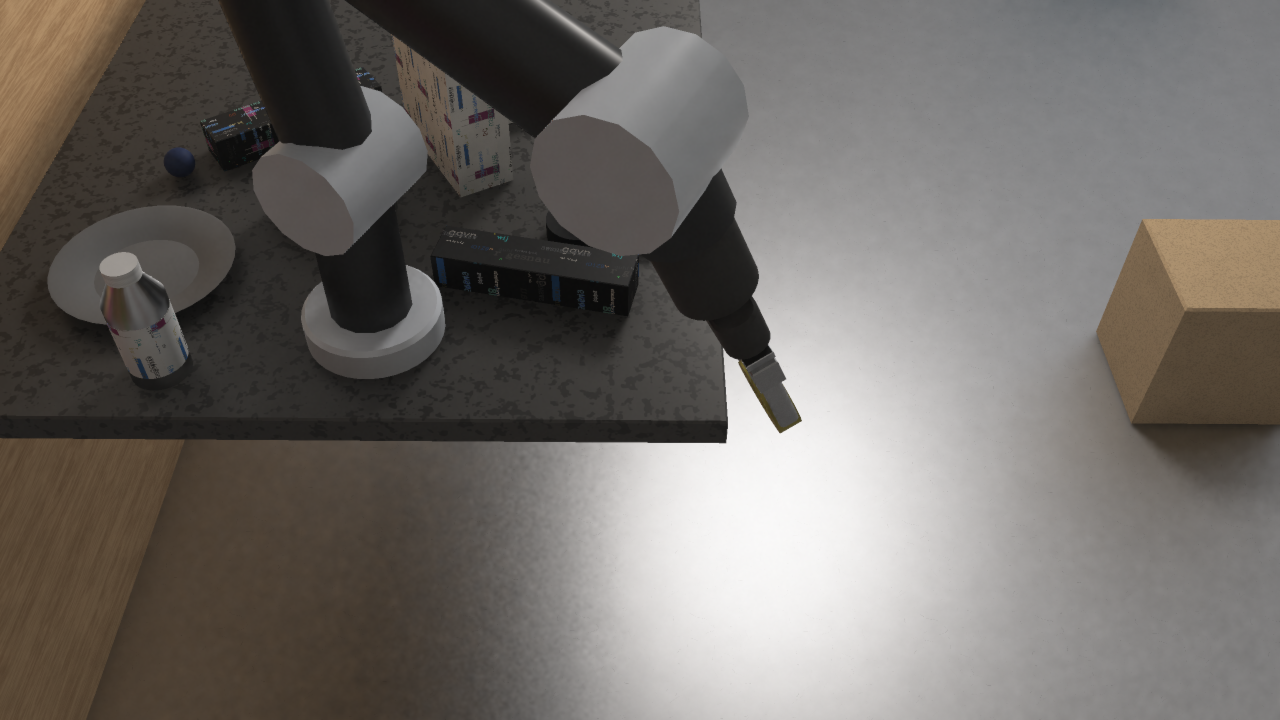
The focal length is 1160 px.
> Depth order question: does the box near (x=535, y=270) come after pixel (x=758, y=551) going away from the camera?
No.
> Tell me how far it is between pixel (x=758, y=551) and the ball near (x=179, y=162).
~40.8 inches.
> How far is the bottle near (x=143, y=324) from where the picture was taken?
~38.2 inches.
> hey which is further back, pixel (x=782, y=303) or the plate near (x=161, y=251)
Pixel (x=782, y=303).
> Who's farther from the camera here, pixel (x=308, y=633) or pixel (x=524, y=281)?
Pixel (x=308, y=633).
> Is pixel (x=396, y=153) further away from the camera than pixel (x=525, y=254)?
No.
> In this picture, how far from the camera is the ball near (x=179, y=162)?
~47.8 inches.
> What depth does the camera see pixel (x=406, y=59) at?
~47.4 inches.
